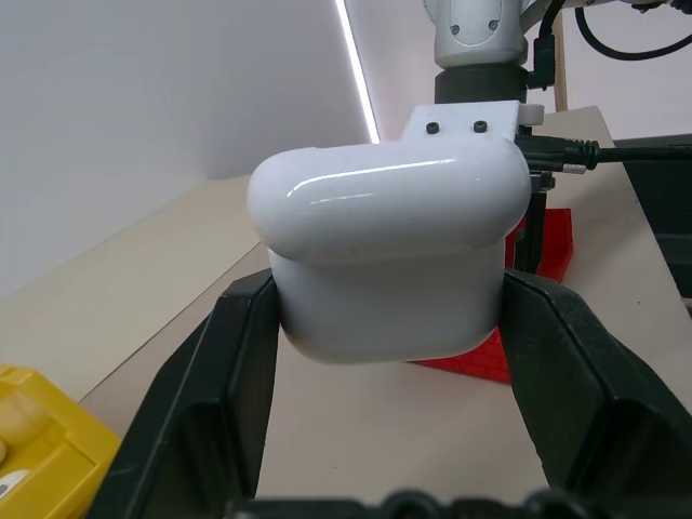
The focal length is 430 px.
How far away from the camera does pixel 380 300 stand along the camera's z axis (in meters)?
0.089

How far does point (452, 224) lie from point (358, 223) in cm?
1.6

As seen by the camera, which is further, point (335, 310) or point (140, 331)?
point (140, 331)

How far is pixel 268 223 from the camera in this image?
0.074 metres

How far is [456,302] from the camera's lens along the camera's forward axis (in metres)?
0.089

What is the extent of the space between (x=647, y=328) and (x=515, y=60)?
0.154 meters

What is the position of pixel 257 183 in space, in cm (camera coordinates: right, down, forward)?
(-1.5, -1.4, 7.4)

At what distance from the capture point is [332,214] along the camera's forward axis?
7.3 centimetres

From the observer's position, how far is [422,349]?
0.095 meters

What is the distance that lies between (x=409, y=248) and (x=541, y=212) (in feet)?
0.566

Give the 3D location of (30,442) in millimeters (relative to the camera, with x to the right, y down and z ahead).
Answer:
(-187, 107, 249)

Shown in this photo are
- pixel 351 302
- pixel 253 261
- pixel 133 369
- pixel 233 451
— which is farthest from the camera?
pixel 253 261

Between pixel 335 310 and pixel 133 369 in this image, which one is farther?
pixel 133 369

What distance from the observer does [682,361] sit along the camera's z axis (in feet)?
0.636

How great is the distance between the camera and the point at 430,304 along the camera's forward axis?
0.293ft

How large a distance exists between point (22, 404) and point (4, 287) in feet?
1.644

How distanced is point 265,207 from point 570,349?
55 millimetres

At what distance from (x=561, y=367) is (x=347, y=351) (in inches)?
1.72

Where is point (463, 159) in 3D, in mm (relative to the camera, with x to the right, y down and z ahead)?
(20, -17, 71)

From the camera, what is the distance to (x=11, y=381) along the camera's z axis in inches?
8.34

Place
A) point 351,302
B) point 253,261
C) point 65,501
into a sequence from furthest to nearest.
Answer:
point 253,261, point 65,501, point 351,302

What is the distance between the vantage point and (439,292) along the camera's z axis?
0.088 m

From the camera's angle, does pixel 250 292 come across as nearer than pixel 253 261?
Yes
